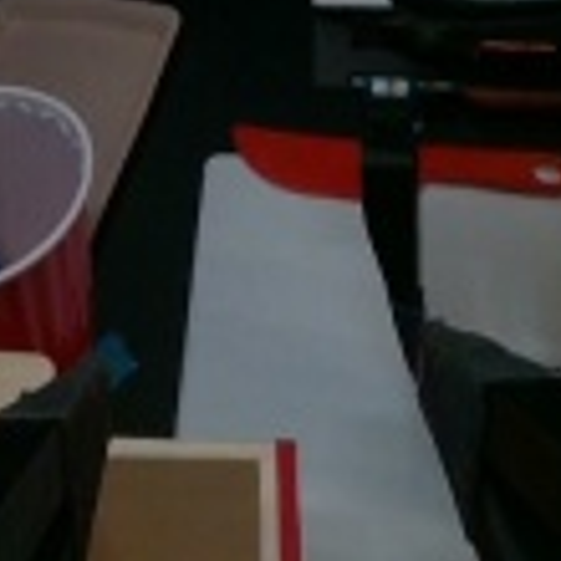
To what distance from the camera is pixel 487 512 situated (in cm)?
12.9

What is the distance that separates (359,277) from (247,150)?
0.320 ft

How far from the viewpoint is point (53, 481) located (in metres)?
0.122

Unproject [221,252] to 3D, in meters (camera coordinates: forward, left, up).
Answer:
(0.405, 0.031, 0.011)

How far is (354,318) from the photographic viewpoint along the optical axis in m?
0.378

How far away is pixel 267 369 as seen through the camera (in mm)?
362

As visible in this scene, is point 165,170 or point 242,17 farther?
point 242,17

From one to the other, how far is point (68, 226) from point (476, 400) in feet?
0.597

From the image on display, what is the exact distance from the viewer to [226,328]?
37.6 centimetres

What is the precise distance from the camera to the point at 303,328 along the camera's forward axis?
37.5cm

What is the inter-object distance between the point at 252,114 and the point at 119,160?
0.085 m

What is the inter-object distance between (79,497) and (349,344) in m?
0.247

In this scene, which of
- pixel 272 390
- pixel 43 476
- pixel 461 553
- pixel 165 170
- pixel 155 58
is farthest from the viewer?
pixel 155 58

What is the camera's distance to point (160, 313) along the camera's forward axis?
386mm

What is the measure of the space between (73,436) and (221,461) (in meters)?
0.107

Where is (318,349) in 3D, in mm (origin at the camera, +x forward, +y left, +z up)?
(368, -17, -24)

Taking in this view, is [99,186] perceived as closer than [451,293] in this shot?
No

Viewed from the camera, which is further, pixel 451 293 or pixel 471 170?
pixel 471 170

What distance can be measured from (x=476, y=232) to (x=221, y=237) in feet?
0.432

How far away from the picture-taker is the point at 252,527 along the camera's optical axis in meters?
0.250

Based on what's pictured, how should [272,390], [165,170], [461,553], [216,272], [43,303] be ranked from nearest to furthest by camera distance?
[43,303]
[461,553]
[272,390]
[216,272]
[165,170]

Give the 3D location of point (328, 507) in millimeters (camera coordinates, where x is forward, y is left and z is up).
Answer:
(322, -19, -69)

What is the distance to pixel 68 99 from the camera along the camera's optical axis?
485 mm
